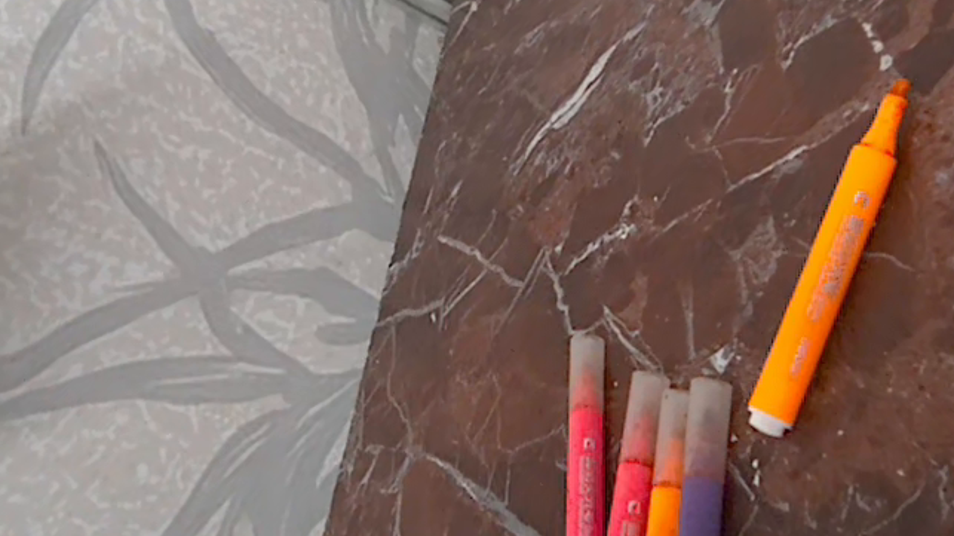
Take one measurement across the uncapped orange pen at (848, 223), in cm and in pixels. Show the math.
Real span: about 12.4 cm
Edges: (763, 433), (906, 82)
Span in pixels = sqrt((906 - 763)^2 + (433 - 82)^2) = 379 px
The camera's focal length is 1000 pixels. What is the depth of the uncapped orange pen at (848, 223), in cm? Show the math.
Depth = focal length * real span / span in pixels = 1000 * 12.4 / 379 = 32.7 cm
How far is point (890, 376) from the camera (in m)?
0.319
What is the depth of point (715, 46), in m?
0.471
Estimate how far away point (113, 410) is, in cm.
69.5
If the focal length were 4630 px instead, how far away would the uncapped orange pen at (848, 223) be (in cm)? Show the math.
Depth = focal length * real span / span in pixels = 4630 * 12.4 / 379 = 151.5 cm
